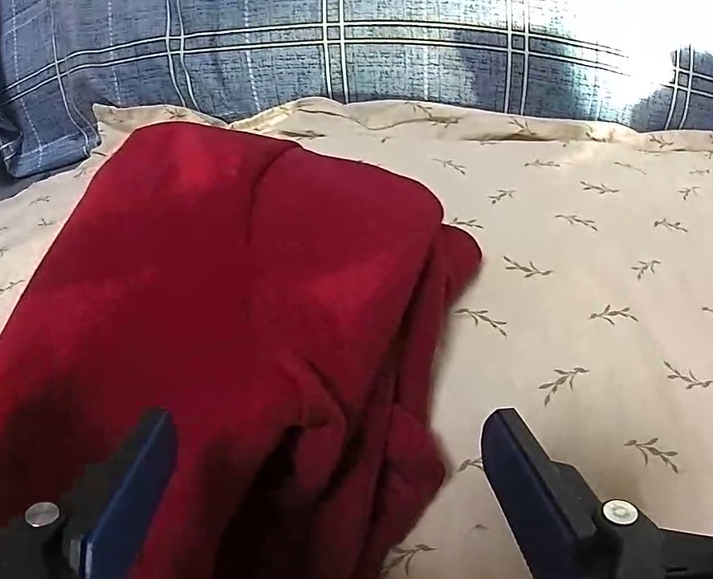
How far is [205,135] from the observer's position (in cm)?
25.0

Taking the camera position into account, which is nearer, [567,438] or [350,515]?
[350,515]

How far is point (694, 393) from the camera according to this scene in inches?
7.25

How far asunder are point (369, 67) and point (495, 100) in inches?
4.37

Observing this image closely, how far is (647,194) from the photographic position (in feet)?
0.95

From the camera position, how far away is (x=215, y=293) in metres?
0.18

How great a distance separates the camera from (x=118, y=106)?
42.5 centimetres

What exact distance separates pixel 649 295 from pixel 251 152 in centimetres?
22.0

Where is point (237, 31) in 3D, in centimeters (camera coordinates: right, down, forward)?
(-10.3, -22.8, 38.5)

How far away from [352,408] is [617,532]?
0.10 m

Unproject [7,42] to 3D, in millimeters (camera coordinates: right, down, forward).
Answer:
(-399, -285, 410)

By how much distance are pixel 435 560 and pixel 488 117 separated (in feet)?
1.08

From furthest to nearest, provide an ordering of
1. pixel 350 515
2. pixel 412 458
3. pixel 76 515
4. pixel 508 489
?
1. pixel 412 458
2. pixel 350 515
3. pixel 508 489
4. pixel 76 515

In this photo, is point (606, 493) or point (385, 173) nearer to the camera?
point (606, 493)

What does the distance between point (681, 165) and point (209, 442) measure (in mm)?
379

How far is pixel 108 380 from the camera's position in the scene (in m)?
0.16

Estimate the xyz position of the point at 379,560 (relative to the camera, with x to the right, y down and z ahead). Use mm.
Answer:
(9, 96, 157)

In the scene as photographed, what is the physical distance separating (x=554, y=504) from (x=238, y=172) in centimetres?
19.7

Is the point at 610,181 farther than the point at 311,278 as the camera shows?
Yes

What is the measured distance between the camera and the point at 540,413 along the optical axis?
19.1 centimetres

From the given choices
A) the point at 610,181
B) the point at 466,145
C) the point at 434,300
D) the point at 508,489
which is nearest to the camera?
the point at 508,489

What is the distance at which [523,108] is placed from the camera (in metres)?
0.39

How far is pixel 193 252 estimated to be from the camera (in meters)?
0.19
